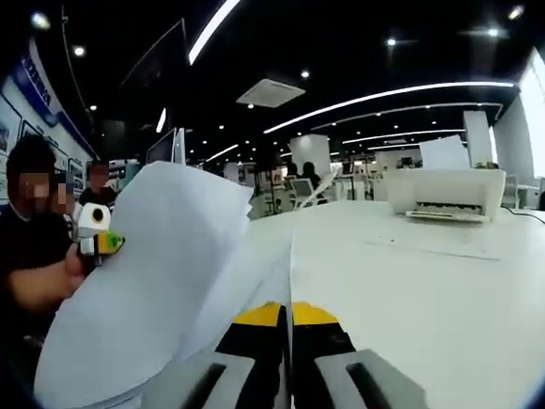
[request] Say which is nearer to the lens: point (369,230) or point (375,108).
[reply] point (369,230)
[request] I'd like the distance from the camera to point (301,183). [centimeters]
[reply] 304.5 cm
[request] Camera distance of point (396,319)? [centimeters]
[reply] 13.8 cm
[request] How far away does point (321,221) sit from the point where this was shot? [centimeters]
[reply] 61.1 cm
